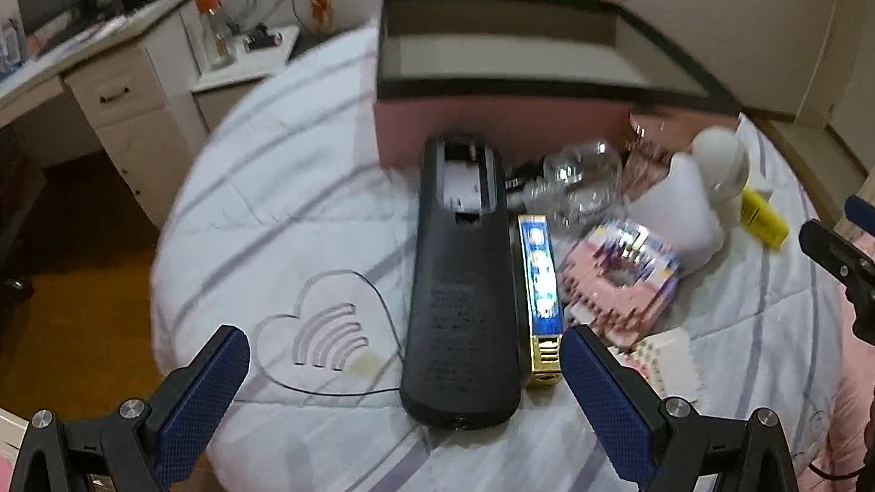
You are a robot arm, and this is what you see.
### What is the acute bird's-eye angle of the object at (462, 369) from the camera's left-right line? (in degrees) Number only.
90

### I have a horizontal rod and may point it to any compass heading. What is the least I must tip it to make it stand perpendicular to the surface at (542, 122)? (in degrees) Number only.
3

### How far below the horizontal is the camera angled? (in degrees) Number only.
53

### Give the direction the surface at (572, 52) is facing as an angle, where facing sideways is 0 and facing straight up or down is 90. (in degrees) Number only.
89

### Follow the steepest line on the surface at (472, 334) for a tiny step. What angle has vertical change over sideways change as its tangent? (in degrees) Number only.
5

